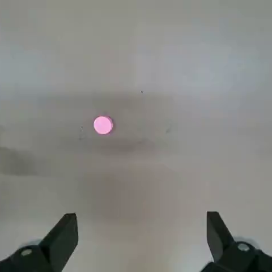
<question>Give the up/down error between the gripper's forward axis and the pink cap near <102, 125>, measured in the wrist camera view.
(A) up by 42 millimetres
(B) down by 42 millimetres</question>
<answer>A</answer>
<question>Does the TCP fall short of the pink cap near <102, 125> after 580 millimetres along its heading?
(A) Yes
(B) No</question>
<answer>B</answer>
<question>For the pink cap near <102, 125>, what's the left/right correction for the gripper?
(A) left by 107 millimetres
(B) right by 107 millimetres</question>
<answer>A</answer>
